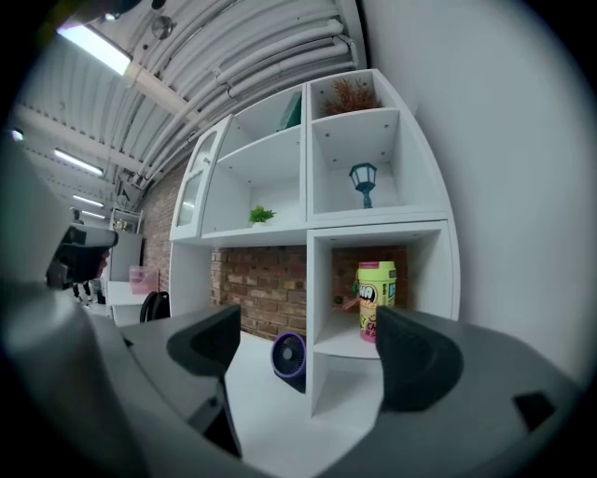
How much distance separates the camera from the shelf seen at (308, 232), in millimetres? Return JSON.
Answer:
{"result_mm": 297}
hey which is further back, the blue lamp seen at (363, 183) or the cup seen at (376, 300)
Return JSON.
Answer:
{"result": "blue lamp"}
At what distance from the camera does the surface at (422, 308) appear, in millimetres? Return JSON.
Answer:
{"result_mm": 272}
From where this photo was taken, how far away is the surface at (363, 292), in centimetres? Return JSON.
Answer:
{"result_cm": 27.5}
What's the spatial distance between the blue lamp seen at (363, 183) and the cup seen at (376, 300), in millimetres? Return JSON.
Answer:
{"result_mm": 297}
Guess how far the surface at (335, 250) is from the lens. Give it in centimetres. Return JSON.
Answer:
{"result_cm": 57.7}
